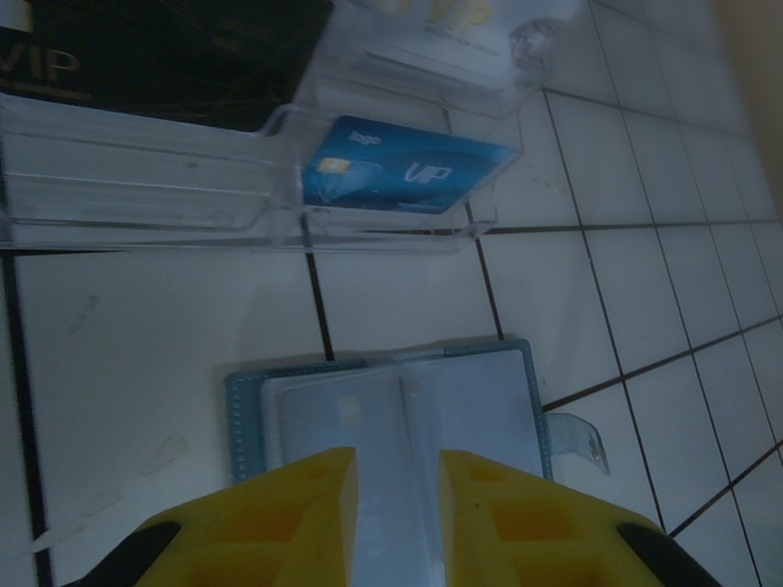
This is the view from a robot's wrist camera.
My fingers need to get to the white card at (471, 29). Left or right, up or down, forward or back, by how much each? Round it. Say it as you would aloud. three centimetres to the right; eight centimetres up; thirteen centimetres forward
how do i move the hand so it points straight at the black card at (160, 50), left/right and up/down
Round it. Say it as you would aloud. seven centimetres to the left; seven centimetres up
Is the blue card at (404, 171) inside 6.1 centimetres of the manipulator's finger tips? no
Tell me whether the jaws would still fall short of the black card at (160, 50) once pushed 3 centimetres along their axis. yes
